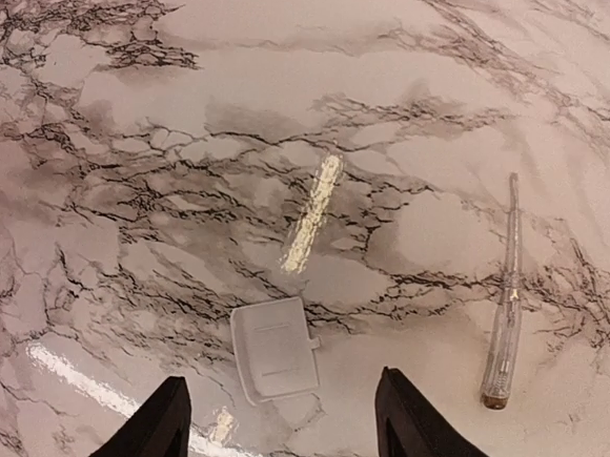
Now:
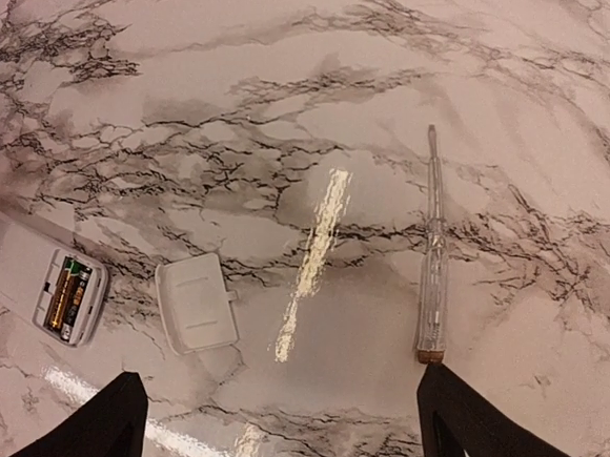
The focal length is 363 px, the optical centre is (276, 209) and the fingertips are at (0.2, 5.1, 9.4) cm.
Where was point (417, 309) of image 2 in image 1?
[487, 356]
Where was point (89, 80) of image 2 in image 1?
[133, 67]
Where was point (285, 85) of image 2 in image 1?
[374, 109]
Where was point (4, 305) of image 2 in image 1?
[27, 331]
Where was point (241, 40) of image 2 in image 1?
[322, 46]
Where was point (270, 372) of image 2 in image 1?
[349, 418]
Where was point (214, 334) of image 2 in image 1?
[293, 382]
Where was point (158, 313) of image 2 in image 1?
[230, 359]
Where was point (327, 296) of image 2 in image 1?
[410, 344]
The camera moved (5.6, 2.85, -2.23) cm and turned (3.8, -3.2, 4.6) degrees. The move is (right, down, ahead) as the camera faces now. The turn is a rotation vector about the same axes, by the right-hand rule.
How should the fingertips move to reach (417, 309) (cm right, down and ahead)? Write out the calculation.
In image 1: (487, 356)
Lens distortion: too large to triangulate
Depth ≈ 17.2 cm
Right of the camera ≈ 7.2 cm
Down from the camera ≈ 5.1 cm
From the fingertips = (right, down, depth) - fingertips = (7.2, 5.1, 17.2) - (0.2, 5.1, 9.4) = (7.0, 0.0, 7.8) cm
Between the fingers? no
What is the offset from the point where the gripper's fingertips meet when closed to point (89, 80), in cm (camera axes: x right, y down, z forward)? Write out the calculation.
In image 1: (133, 67)
Lens distortion: too large to triangulate
Depth ≈ 23.7 cm
Right of the camera ≈ -14.0 cm
Down from the camera ≈ -9.7 cm
From the fingertips = (right, down, depth) - fingertips = (-14.0, -9.7, 23.7) - (0.2, 5.1, 9.4) = (-14.2, -14.8, 14.3) cm
Between the fingers? no
